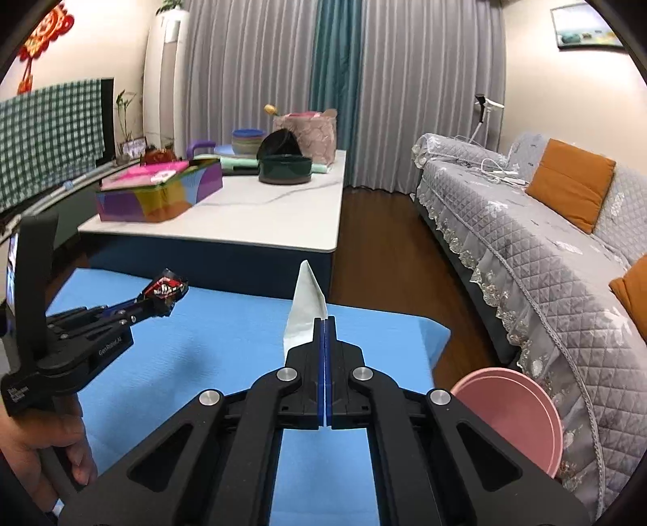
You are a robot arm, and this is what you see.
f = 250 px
1. Find the distance between the sofa at x=526, y=251 and the camera. I need it in inches. Round it. Format: JSON
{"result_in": 20}
2. How far does the camera sit from the surface at x=282, y=471 (inches)? Round it. Format: JSON
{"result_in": 7}
3. I'd like the distance from the camera to the surface at x=419, y=400. I need it in inches. Round it. Format: JSON
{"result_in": 3}
4. Tell me how far into the scene the surface at x=199, y=323 sits, measured from the camera. I need it in inches. Round it. Format: JSON
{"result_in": 13}
5. What distance separates the surface at x=234, y=329 from the sofa at x=526, y=251 (inches)? Round it. Format: JSON
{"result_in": 28}
